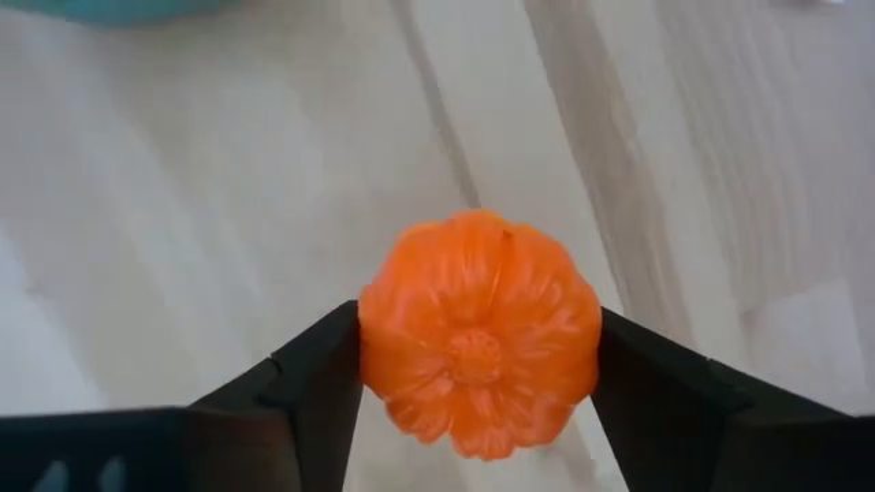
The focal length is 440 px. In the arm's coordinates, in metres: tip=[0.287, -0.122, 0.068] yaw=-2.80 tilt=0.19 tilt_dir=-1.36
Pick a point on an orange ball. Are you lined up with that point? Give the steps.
Orange ball: pixel (479, 332)
Spot straight below the gripper: (481, 327)
Error right in the image ≈ -0.003 m
Error up in the image ≈ 0.006 m
Image right, in the arm's axes = (cos(yaw), sin(yaw)) = (cos(-2.80), sin(-2.80)) = (-0.942, -0.335)
Image up, in the arm's axes = (-sin(yaw), cos(yaw)) = (0.335, -0.942)
Move = error right × image right + error up × image up = -0.003 × (-0.942, -0.335) + 0.006 × (0.335, -0.942) = (0.005, -0.005) m
New position = tip + move = (0.287, -0.122) + (0.005, -0.005) = (0.292, -0.127) m
Length of the move = √(0.005² + (-0.005)²) = 0.007 m
Lined up (within 0.02 m)? 0.007 < 0.02, so yes
